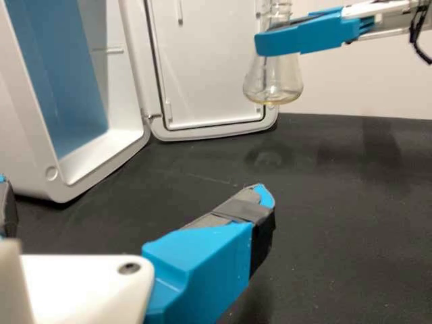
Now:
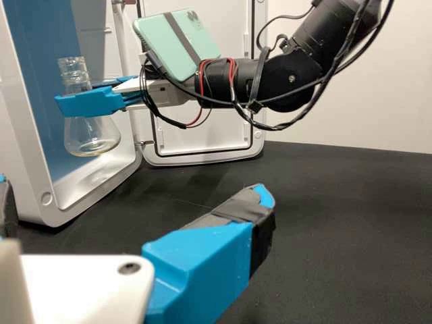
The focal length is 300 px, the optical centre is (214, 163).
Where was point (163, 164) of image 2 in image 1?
[172, 139]
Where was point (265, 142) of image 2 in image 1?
[279, 113]
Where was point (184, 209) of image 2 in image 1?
[195, 184]
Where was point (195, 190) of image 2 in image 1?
[206, 165]
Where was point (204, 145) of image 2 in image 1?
[214, 118]
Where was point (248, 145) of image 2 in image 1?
[261, 117]
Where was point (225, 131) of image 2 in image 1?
[237, 102]
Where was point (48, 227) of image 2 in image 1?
[55, 203]
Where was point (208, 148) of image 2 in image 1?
[219, 121]
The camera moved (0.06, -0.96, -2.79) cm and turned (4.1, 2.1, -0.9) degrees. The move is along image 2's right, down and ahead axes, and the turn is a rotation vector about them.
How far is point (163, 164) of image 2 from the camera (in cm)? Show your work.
Match in image 1: (172, 139)
Lens distortion: small
Without the rotation = (172, 139) rotated by (-4.1, -2.1, 0.9) degrees = (161, 160)
Shift in y = 160 - 164 = -4 px, too small to triangulate
Estimated depth ≈ 65.3 cm
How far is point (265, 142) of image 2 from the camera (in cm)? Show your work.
Match in image 1: (279, 113)
Lens distortion: small
Without the rotation = (279, 113) rotated by (-4.1, -2.1, 0.9) degrees = (268, 136)
Shift in y = 136 - 142 = -6 px, too small to triangulate
Estimated depth ≈ 78.9 cm
